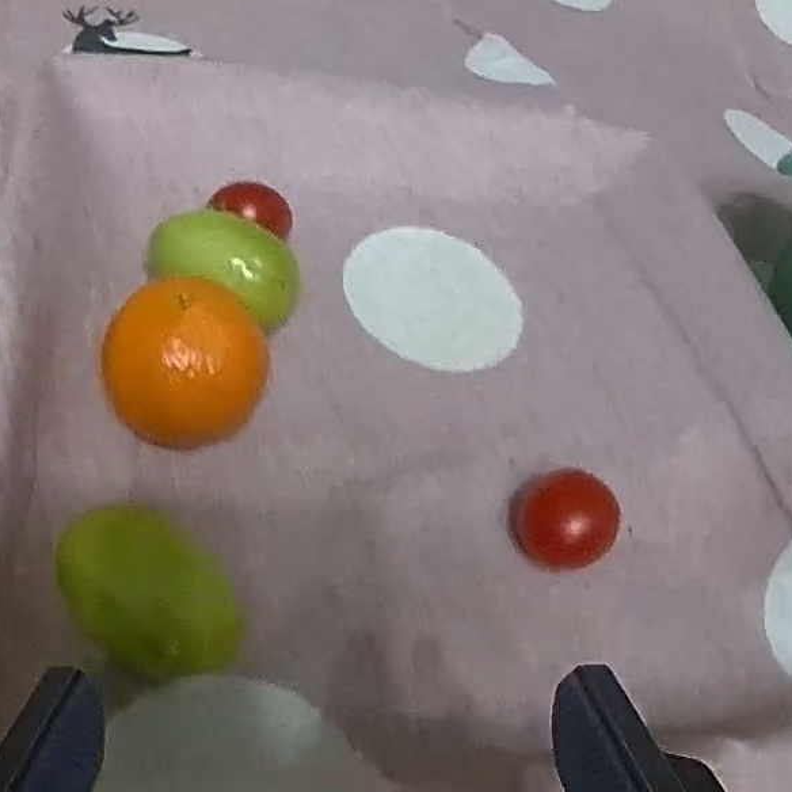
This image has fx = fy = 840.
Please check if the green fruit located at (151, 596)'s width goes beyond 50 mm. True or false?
False
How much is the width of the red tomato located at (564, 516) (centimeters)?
3.1 cm
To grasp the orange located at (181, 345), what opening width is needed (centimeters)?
4.4 cm
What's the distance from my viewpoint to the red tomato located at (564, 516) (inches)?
8.9 in
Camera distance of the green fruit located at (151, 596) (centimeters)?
17.6 cm
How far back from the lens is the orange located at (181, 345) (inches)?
8.2 in
